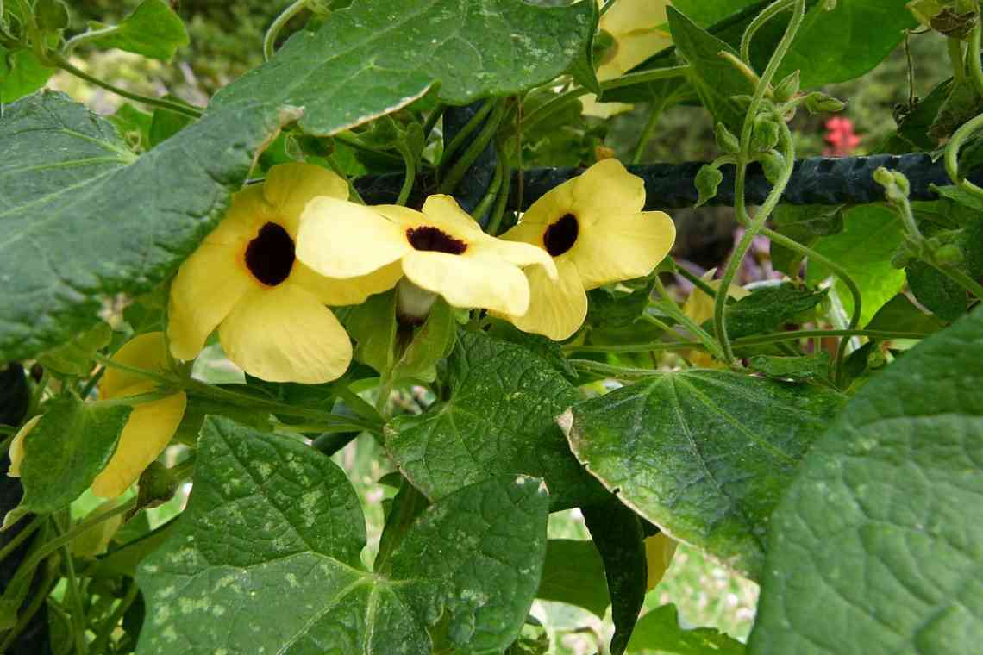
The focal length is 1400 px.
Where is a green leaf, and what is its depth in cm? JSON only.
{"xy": [702, 452], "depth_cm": 22.1}
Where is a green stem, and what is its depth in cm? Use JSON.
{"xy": [605, 86], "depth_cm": 28.4}
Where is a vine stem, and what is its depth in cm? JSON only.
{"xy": [123, 91], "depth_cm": 29.4}
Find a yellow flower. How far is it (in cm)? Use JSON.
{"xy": [421, 251], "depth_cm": 21.5}
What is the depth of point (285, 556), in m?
0.219
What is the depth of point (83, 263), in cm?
19.2
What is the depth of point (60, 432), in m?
0.237
